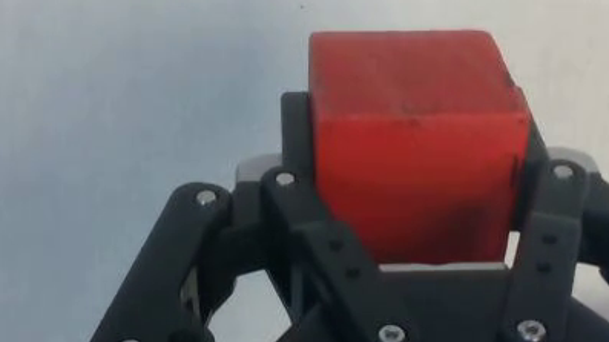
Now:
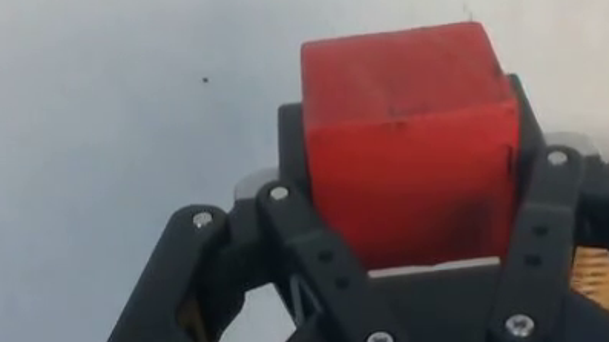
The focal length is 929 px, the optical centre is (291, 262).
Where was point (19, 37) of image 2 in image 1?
[135, 177]
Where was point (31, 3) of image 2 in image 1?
[154, 147]
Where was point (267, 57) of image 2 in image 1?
hidden
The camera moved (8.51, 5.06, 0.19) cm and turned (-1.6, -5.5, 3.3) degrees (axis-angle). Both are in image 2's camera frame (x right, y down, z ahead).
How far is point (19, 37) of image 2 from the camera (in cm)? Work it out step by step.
In image 1: (135, 177)
Lens distortion: small
Corrected for the turn = (135, 177) rotated by (1.6, 5.5, -3.3) degrees = (220, 158)
Parallax in x = 220 - 19 = 201 px
Pixels from centre = 220 - 291 = -71 px
Depth = (focal length × move right - pixels from centre × move ahead) / parallax = (929 × 8.51 - (-71) × 0.19) / 201 = (7905.79 - (-13.49)) / 201 = 7919.28 / 201 = 39.4 cm
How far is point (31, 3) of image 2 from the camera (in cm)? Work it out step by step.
In image 1: (154, 147)
Lens distortion: small
Corrected for the turn = (154, 147) rotated by (1.6, 5.5, -3.3) degrees = (237, 127)
Parallax in x = 237 - 31 = 206 px
Pixels from centre = 237 - 291 = -54 px
Depth = (focal length × move right - pixels from centre × move ahead) / parallax = (929 × 8.51 - (-54) × 0.19) / 206 = (7905.79 - (-10.26)) / 206 = 7916.05 / 206 = 38.4 cm
